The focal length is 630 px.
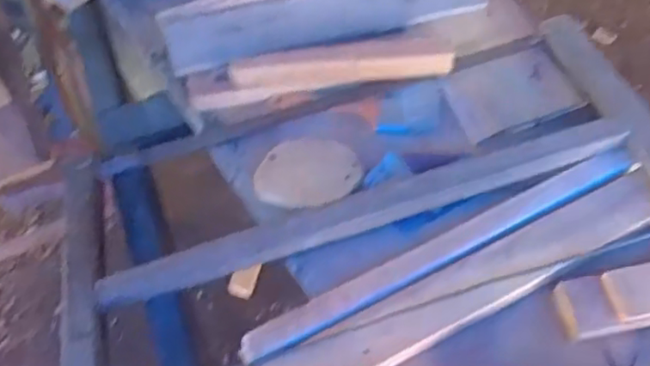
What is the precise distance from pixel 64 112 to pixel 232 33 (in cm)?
50.9

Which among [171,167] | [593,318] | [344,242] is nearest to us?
[593,318]

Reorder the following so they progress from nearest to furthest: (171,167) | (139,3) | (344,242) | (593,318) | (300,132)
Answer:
(593,318) → (344,242) → (300,132) → (139,3) → (171,167)

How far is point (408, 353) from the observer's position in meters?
0.530

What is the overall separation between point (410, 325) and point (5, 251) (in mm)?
1206

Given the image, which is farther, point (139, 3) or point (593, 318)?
point (139, 3)

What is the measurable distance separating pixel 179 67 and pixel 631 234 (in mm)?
508

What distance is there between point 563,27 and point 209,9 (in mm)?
410

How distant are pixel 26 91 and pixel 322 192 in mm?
767

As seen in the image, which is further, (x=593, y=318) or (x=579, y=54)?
(x=579, y=54)

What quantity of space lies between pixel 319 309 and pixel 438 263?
117 millimetres

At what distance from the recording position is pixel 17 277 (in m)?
1.436

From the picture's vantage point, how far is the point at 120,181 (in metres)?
0.694

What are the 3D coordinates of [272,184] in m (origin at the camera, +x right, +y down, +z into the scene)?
(-0.053, 0.001, 0.642)

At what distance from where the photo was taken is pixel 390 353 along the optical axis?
530mm

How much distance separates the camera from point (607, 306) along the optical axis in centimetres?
53.3

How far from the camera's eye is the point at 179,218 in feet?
4.359

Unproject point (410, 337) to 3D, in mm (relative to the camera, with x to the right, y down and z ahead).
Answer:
(73, 132, 535)

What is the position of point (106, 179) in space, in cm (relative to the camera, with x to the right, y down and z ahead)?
(-23.4, -0.4, 69.0)

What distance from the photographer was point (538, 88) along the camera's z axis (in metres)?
0.675

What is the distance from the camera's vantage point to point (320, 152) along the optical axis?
0.661 meters

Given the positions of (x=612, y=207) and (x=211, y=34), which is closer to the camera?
(x=612, y=207)

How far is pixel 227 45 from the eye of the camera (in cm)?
72.8
